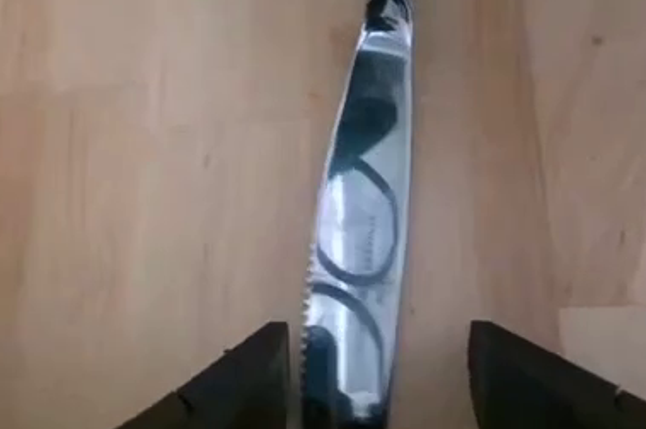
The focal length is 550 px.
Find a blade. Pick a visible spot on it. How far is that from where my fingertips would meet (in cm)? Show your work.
Where the fingertips would meet: at (383, 352), depth ≈ 11.0 cm
Blade: at (358, 252), depth ≈ 11.3 cm
Ahead = object depth - fingertip depth = 11.3 - 11.0 = 0.3 cm
Right of the fingertips ≈ -0.5 cm
Down from the fingertips ≈ -2.0 cm
Total distance = √(ahead² + right² + down²) = √(0.3² + (-0.5)² + (-2.0)²) = 2.1 cm
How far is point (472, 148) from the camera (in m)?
0.125
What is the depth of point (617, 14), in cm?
13.0
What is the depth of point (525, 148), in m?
0.123
